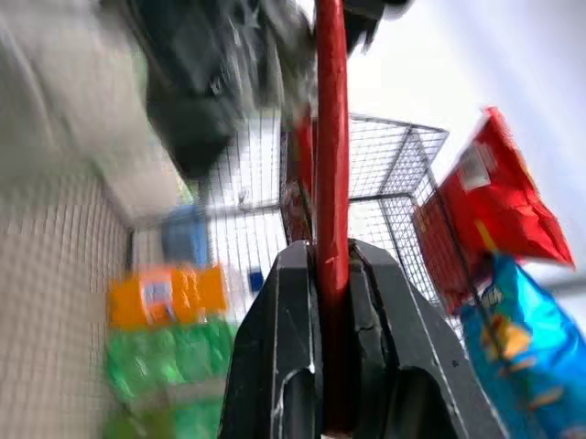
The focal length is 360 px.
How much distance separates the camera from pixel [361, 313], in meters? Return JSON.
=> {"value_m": 0.065}
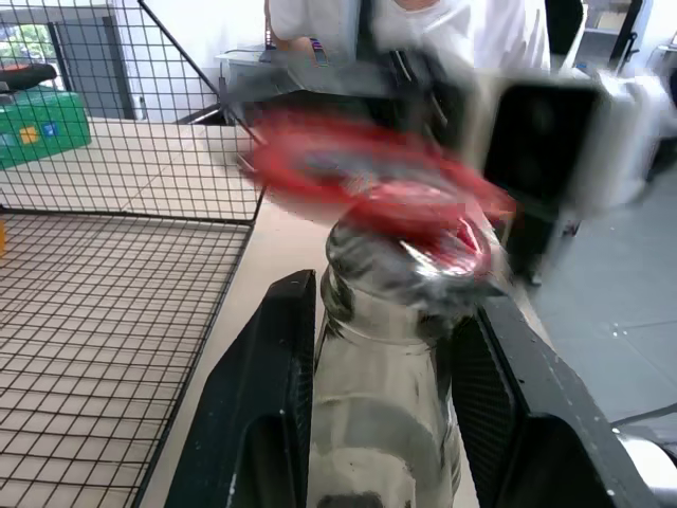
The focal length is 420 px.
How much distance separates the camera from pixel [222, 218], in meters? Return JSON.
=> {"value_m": 0.422}
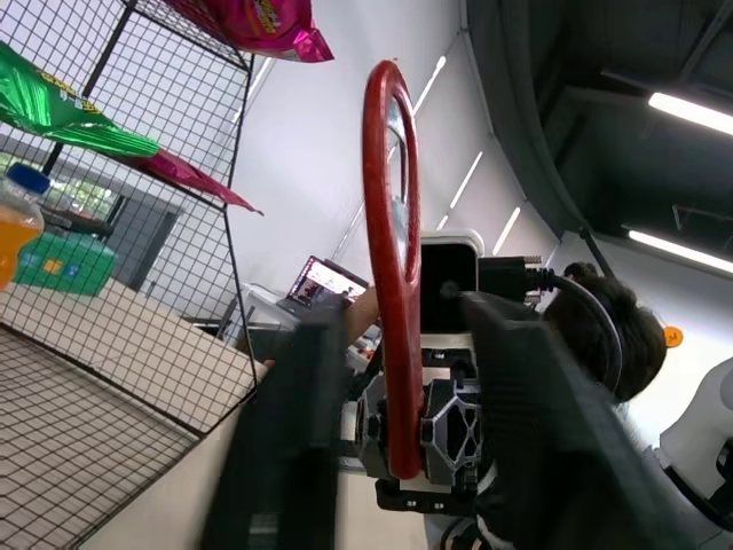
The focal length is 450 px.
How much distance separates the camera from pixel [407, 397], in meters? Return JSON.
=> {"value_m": 0.091}
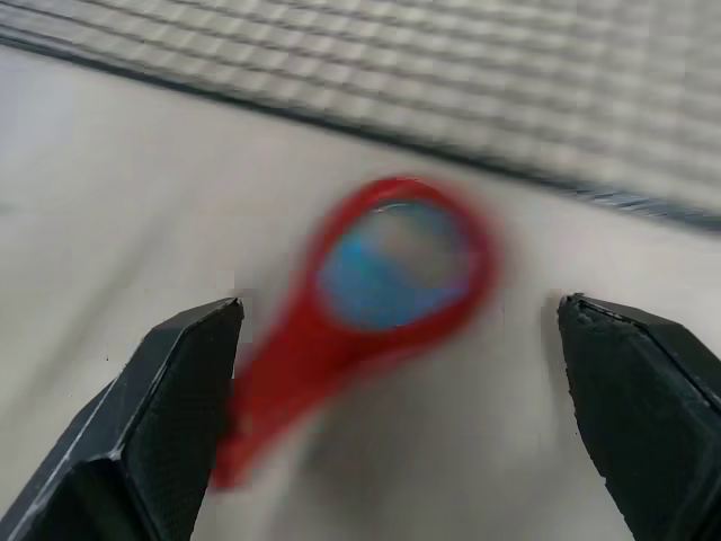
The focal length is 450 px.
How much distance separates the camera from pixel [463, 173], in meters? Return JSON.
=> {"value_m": 0.126}
